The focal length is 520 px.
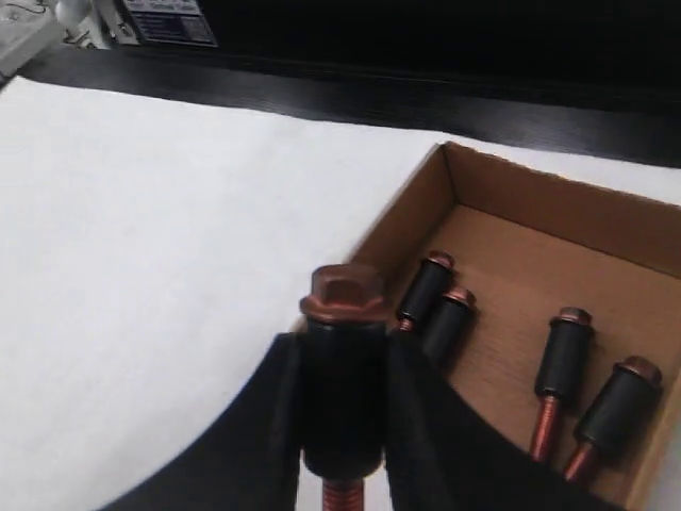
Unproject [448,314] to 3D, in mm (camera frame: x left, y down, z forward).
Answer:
(-52, 40, 259)

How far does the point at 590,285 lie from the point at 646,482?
9.4 cm

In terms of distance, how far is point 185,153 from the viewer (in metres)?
0.409

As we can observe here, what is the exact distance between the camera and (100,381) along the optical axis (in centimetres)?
29.7

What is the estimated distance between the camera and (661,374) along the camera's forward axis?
8.78 inches

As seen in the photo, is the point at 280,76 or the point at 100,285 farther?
the point at 280,76

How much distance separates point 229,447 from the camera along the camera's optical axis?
0.260 ft

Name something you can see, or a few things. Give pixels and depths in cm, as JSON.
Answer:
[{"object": "copper bolt", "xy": [346, 293], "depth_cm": 10.4}, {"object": "black sleeve", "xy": [341, 416], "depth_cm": 10.4}]

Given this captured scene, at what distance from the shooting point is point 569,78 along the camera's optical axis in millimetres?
373

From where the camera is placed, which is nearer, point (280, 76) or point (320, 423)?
point (320, 423)

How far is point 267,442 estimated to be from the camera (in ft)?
0.272

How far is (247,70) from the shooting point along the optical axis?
0.480 m

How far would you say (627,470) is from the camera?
21.0 centimetres

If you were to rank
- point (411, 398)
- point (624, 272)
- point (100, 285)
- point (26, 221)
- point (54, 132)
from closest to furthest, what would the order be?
point (411, 398) → point (624, 272) → point (100, 285) → point (26, 221) → point (54, 132)

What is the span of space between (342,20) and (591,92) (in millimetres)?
215

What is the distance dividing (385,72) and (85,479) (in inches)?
13.49

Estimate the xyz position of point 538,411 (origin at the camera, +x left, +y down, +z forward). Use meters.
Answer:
(-0.085, 0.078, 0.230)

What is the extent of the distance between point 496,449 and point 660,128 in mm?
303
